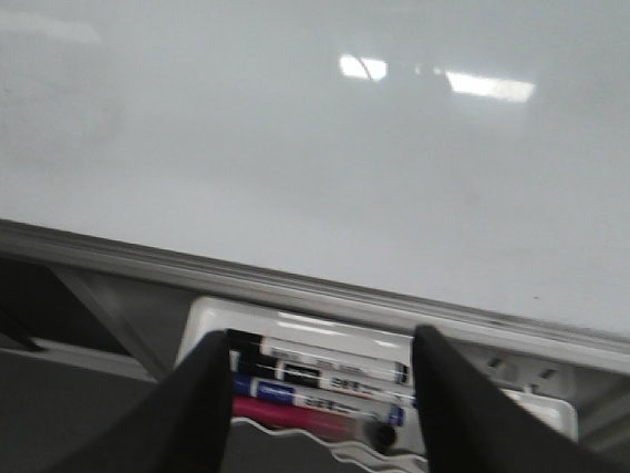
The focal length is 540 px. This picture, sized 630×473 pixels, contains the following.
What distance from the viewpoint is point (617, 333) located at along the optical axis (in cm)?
26.2

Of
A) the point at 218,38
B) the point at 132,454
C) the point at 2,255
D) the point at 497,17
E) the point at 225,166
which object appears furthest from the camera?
the point at 2,255

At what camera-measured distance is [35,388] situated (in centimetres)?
114.5

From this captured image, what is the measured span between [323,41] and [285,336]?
25.3cm

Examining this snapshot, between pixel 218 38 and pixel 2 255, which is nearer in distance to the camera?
pixel 218 38

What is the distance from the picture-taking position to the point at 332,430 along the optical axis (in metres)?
0.40

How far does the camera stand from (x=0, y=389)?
3.758 feet

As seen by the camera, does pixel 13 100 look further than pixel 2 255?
No

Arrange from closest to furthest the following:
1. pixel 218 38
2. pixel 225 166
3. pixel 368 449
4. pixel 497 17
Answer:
pixel 497 17 → pixel 218 38 → pixel 225 166 → pixel 368 449

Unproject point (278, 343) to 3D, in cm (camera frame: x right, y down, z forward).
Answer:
(-2.8, 8.3, 42.3)

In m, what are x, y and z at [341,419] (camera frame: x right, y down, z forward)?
(0.019, 0.133, 0.402)

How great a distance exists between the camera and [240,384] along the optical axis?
1.344 feet

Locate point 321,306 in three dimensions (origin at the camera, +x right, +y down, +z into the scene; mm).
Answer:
(3, 36, 280)

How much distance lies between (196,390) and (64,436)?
1.17 meters

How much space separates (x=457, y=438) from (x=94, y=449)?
0.05 m

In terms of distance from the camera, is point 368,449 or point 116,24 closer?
point 116,24

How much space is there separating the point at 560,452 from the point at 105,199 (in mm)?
260

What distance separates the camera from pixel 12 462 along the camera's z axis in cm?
107.5

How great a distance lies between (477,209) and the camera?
0.826 feet

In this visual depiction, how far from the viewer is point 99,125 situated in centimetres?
26.9

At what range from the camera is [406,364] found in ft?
1.37

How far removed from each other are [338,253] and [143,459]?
0.676 feet

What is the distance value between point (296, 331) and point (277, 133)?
0.21 metres
